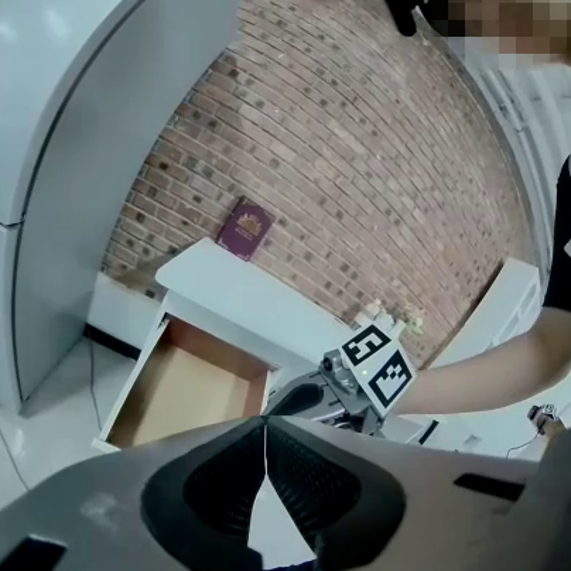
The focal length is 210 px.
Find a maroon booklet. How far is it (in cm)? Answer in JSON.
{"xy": [248, 224], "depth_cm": 80.7}
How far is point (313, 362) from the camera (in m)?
0.442
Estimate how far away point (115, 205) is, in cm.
62.4
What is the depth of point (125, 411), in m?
0.383
